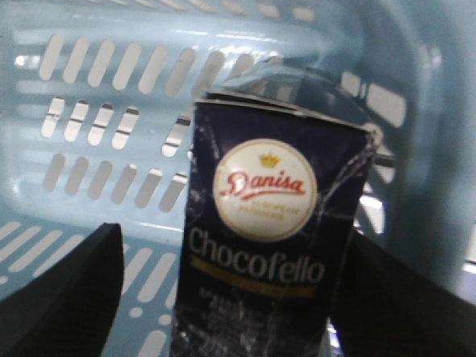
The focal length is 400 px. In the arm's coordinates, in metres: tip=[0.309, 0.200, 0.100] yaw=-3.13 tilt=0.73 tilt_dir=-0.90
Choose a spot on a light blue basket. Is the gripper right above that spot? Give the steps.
Light blue basket: pixel (86, 65)
Going straight down, the gripper lands at: (220, 249)
Gap right in the picture: about -0.134 m
Gap up in the picture: about 0.109 m
Picture right, in the arm's axes = (cos(yaw), sin(yaw)) = (cos(-3.13), sin(-3.13)) = (-1.000, -0.012)
Picture up, in the arm's axes = (-sin(yaw), cos(yaw)) = (0.012, -1.000)
Move = gap right * picture right + gap up * picture up = -0.134 * (-1.000, -0.012) + 0.109 * (0.012, -1.000) = (0.135, -0.107) m
Goal = tip + move = (0.309, 0.200) + (0.135, -0.107) = (0.444, 0.093) m
Length of the move = sqrt(0.135^2 + (-0.107)^2) = 0.172 m
Lined up (within 0.02 m)? 0.172 >= 0.02, so no
